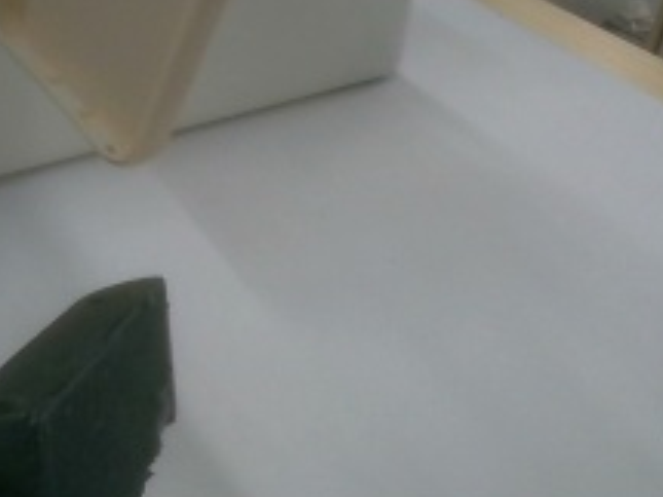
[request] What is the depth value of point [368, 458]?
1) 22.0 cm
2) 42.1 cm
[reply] 1)
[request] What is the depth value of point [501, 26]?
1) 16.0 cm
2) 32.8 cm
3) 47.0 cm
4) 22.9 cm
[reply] 3)
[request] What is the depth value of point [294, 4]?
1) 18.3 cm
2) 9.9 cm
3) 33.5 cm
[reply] 3)
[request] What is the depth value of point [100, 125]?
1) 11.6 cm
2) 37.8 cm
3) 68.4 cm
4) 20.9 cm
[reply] 4)
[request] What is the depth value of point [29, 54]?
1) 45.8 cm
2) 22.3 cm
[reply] 2)
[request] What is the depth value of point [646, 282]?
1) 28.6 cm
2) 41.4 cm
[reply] 1)
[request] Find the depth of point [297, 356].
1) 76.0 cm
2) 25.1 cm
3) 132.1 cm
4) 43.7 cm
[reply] 2)
